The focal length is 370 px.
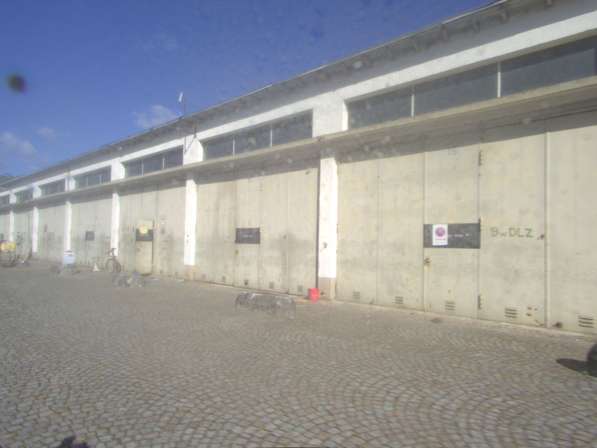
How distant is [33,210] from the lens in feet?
83.9

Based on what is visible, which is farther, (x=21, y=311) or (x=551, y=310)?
(x=21, y=311)

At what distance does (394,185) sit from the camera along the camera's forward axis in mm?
8275

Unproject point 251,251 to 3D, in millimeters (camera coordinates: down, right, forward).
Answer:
(817, -1424, 11070)

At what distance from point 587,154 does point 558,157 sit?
0.39 m

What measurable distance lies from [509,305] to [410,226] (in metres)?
2.34

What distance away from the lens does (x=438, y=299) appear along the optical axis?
747 centimetres

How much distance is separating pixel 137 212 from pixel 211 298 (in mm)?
8213

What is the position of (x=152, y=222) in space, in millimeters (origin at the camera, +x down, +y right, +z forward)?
(-68, -5900, 14748)

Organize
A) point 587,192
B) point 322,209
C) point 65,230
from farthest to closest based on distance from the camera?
point 65,230 → point 322,209 → point 587,192

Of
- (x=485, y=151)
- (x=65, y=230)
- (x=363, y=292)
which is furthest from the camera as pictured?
(x=65, y=230)

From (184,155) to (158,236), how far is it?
11.4 feet

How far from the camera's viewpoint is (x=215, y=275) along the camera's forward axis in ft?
39.9

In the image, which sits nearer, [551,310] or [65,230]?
[551,310]

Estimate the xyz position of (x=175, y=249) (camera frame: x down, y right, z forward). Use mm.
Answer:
(942, -4654, 13758)

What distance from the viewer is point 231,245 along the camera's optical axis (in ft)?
38.5

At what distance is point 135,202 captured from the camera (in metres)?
16.0

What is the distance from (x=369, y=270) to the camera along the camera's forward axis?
850 centimetres

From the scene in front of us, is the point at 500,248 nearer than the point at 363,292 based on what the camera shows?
Yes

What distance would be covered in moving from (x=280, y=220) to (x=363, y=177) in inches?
111

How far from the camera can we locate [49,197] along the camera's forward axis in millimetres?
22585

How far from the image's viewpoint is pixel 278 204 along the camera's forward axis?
34.4 feet

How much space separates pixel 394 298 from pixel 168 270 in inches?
366
